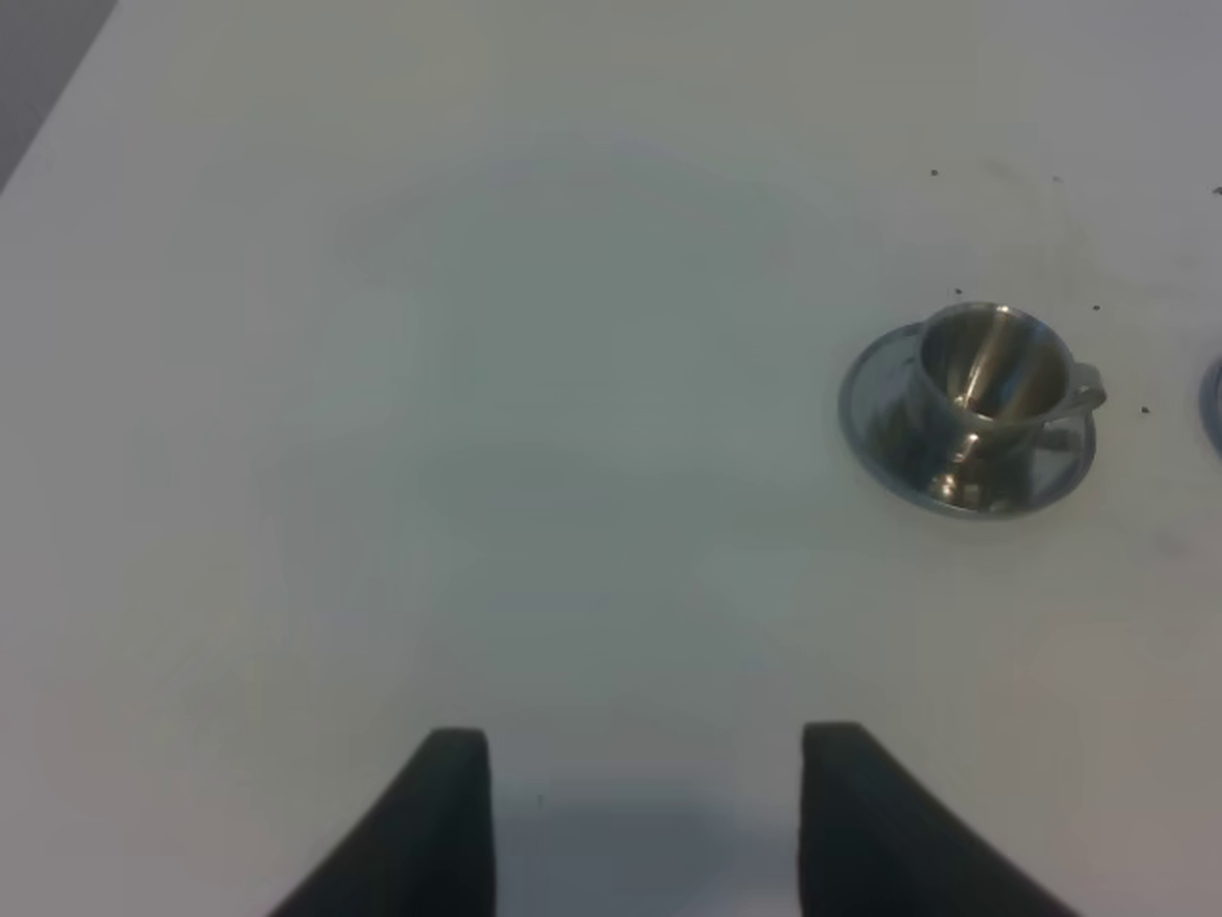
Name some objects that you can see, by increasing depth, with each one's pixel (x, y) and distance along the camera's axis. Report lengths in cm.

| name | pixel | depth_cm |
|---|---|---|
| metal cup | [986, 379] | 41.0 |
| metal saucer | [875, 423] | 42.0 |

